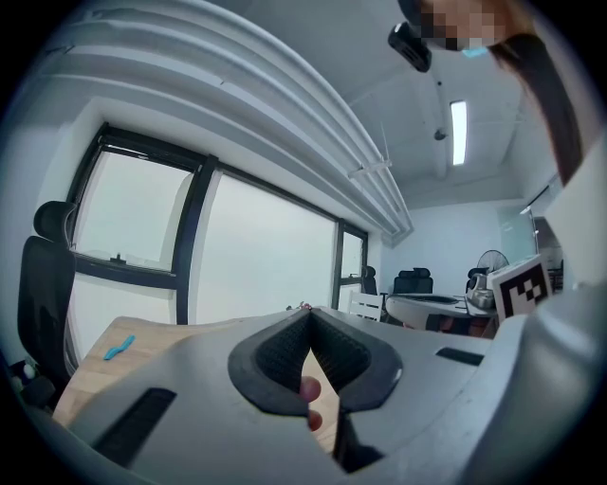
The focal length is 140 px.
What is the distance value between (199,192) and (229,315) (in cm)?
93.7

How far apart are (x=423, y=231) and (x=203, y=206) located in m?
3.796

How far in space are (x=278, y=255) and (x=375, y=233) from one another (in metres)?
1.929

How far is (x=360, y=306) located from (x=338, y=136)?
157.5 centimetres

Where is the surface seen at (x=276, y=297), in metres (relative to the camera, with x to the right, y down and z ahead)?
(-0.286, 0.545, 1.280)

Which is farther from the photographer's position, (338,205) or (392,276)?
(392,276)

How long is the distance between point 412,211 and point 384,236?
117.7 centimetres

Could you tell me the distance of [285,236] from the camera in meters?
1.396

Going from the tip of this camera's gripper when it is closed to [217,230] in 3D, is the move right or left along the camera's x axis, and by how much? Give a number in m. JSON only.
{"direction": "left", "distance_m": 0.671}

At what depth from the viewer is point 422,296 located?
15.9 centimetres

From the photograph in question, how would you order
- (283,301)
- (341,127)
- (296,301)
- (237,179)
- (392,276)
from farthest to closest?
(392,276) → (296,301) → (283,301) → (237,179) → (341,127)

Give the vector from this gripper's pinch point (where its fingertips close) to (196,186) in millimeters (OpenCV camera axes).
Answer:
(-735, -414, 666)

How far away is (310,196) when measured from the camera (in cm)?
140.7

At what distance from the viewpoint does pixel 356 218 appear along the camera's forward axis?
1885 mm

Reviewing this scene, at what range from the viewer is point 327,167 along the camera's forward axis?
1256 mm

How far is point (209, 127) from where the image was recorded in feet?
1.981

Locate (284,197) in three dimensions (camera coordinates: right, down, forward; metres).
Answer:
(-0.221, -0.420, 1.348)

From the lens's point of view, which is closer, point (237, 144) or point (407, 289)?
point (237, 144)

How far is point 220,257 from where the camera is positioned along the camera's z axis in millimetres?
966

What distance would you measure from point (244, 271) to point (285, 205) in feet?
2.468

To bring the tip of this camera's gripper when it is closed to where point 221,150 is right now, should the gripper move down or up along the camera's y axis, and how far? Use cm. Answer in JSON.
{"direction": "up", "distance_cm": 66.6}

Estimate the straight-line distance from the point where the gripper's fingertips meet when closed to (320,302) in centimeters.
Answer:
175.3

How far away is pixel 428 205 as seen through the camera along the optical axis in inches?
105.27

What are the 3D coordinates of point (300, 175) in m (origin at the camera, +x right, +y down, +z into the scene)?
(-0.053, -0.528, 1.100)

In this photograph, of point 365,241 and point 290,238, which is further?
point 365,241

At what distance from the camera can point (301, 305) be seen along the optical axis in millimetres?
1474

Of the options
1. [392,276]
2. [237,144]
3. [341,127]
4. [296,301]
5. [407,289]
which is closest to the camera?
[237,144]
